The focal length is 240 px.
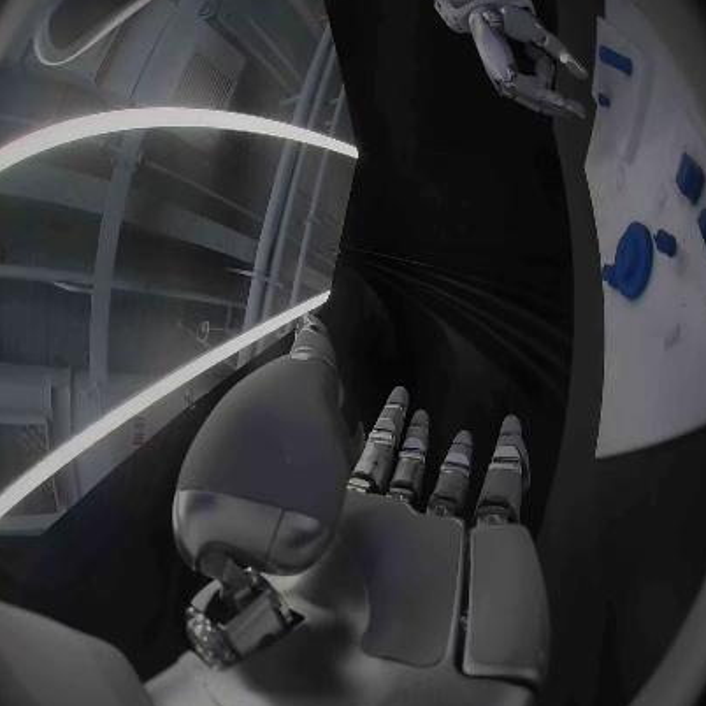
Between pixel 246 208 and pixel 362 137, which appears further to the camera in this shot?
pixel 246 208

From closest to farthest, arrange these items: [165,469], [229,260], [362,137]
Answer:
[165,469] → [362,137] → [229,260]

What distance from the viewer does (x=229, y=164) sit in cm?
175.4

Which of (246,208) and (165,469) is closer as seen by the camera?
(165,469)

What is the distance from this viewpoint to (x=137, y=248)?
137.8 cm

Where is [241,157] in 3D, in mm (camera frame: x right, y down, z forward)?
(-1020, -1469, 1808)

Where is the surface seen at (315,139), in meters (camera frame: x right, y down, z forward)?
(-0.282, -1.353, 1.604)

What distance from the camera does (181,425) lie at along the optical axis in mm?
843

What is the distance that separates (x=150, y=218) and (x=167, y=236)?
0.192 m

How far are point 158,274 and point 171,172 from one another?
2.286 feet

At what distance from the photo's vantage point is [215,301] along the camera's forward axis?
2.018 m

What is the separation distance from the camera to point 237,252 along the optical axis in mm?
2013

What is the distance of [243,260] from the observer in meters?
2.092

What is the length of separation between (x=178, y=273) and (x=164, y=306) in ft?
0.936

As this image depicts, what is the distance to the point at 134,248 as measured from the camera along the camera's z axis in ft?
4.441

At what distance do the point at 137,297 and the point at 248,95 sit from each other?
5.859 ft

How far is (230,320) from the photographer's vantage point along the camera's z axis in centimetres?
215.7

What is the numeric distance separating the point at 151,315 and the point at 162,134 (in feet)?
4.093

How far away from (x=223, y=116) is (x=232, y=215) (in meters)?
0.998

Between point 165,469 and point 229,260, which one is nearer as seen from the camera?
point 165,469

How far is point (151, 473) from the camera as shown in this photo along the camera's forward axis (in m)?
0.653

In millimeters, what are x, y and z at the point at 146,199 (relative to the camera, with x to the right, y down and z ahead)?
(-1565, -952, 1277)

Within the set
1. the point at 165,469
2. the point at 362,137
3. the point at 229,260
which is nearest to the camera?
the point at 165,469
